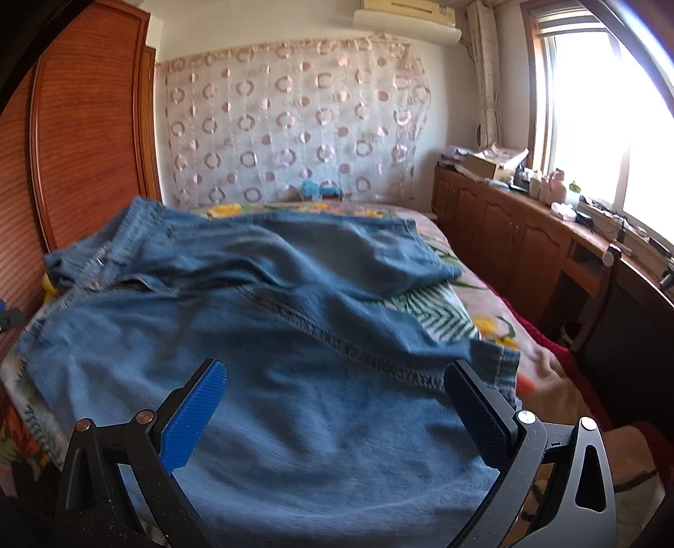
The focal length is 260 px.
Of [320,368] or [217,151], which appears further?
[217,151]

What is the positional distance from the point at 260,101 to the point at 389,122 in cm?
98.9

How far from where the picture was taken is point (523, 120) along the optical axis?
3.734 ft

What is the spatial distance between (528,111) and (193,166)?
251.6 centimetres

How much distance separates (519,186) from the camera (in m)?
1.255

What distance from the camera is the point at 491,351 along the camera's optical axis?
0.562 feet

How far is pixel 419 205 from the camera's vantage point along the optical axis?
2041mm

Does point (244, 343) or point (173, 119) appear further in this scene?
point (173, 119)

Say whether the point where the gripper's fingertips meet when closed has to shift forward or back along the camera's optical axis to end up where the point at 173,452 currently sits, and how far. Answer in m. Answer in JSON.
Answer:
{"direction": "back", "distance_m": 0.068}

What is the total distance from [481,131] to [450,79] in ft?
1.722

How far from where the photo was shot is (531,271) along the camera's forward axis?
3.335 ft

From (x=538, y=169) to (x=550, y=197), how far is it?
14.11 inches

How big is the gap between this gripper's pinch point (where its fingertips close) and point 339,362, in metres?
0.038

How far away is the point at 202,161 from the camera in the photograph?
1.739 m

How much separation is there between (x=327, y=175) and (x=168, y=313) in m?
1.952

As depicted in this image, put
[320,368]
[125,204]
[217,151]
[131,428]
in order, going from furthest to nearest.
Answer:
[217,151] → [125,204] → [320,368] → [131,428]

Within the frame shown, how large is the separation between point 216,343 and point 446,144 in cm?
225.5

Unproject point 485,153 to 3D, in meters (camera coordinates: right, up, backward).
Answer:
(1.028, 0.943, -1.412)

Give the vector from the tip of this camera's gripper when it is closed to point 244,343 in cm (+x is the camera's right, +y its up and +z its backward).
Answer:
(-6.4, 0.0, -4.4)

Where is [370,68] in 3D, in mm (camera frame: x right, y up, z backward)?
(260, 1664, -1439)

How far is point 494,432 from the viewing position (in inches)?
2.62

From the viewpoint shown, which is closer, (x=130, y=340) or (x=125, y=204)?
(x=130, y=340)

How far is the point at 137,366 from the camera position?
0.485 feet

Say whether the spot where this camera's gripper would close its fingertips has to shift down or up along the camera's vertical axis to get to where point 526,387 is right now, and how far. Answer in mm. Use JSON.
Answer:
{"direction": "down", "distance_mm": 153}

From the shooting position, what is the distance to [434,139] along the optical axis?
175.7 cm

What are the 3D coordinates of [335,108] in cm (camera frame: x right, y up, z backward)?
(-0.1, 136.4, -162.2)

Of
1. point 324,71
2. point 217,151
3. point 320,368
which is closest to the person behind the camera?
point 320,368
